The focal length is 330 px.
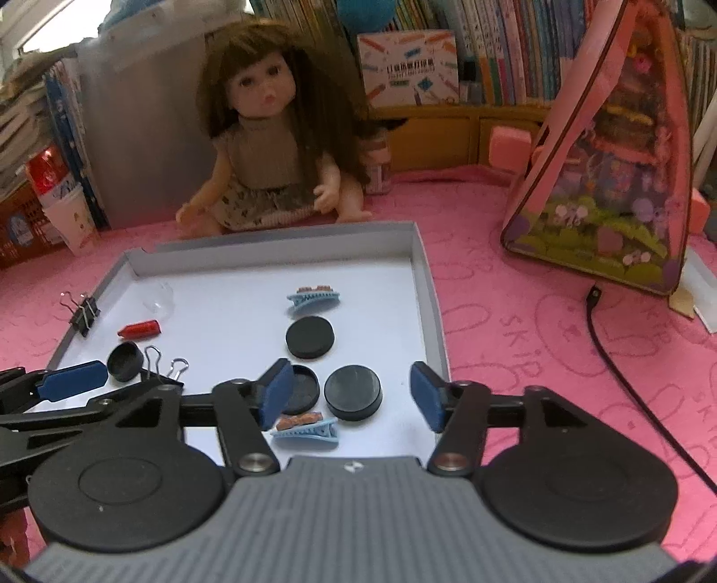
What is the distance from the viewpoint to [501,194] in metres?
0.36

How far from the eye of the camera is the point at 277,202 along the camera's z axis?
35.0 cm

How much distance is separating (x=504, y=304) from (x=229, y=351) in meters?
0.21

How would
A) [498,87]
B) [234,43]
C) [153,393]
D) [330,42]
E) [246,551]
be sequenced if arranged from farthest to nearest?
1. [498,87]
2. [330,42]
3. [234,43]
4. [153,393]
5. [246,551]

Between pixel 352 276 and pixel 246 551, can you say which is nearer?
pixel 246 551

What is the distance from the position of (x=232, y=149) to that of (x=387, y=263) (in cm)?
21.0

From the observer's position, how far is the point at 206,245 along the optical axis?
0.29 metres

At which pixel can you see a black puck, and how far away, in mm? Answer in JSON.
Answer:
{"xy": [353, 393], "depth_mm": 185}

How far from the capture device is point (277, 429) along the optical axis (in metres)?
0.17

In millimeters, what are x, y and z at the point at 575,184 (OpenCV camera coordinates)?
(175, -80, 214)

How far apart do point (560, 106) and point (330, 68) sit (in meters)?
0.22

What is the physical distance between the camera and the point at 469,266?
0.895ft

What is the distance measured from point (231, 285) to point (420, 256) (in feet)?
0.54

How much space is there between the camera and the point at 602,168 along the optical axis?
19.7 cm

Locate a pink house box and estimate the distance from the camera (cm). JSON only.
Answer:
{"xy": [604, 179], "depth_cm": 20.0}

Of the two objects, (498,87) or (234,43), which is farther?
(498,87)

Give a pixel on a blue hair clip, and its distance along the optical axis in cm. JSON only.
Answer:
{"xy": [304, 430], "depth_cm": 16.7}

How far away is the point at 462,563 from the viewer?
0.03m

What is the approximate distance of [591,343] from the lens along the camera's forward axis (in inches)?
7.72

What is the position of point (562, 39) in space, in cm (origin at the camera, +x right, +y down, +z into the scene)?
(29.0, -34.3, 30.0)
